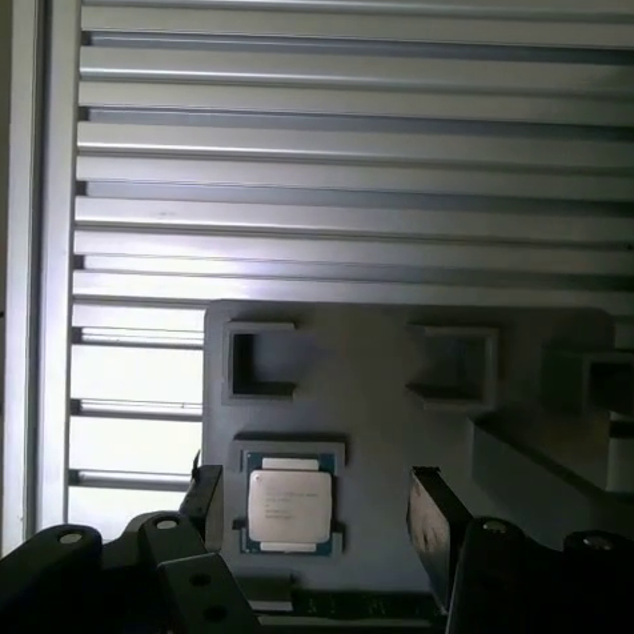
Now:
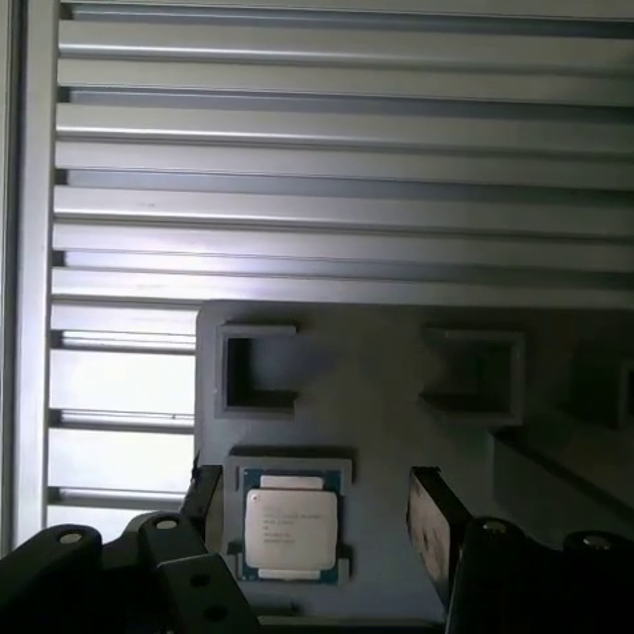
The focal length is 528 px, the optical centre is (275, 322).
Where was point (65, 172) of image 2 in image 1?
[85, 184]
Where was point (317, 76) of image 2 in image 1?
[314, 97]
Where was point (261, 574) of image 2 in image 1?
[263, 547]
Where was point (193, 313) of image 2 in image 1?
[202, 312]
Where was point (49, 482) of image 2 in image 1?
[70, 466]
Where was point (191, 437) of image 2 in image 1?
[199, 424]
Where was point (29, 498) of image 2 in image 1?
[52, 480]
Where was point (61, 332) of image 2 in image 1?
[81, 329]
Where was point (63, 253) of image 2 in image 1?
[83, 257]
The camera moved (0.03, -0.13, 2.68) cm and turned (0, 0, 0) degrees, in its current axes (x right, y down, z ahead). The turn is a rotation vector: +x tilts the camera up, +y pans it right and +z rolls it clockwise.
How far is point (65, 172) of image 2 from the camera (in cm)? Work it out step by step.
Match in image 1: (85, 184)
Lens distortion: small
With the camera's turn undone = (85, 184) rotated by (0, 0, 0) degrees = (85, 184)
Parallax in x = 85 - 65 = 20 px
Pixels from centre = 85 - 275 = -190 px
Depth = (focal length * move right - pixels from centre * move ahead) / parallax = (528 * 0.03 - (-190) * 2.68) / 20 = (15.84 - (-509.2)) / 20 = 525.04 / 20 = 26.3 cm
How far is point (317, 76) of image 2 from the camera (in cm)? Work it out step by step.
Match in image 1: (314, 97)
Lens distortion: small
With the camera's turn undone = (314, 97) rotated by (0, 0, 0) degrees = (314, 97)
Parallax in y = 97 - 76 = 21 px
Pixels from centre = 97 - 322 = -225 px
Depth = (focal length * move down - pixels from centre * move ahead) / parallax = (528 * (-0.13) - (-225) * 2.68) / 21 = (-68.64 - (-603)) / 21 = 534.36 / 21 = 25.4 cm
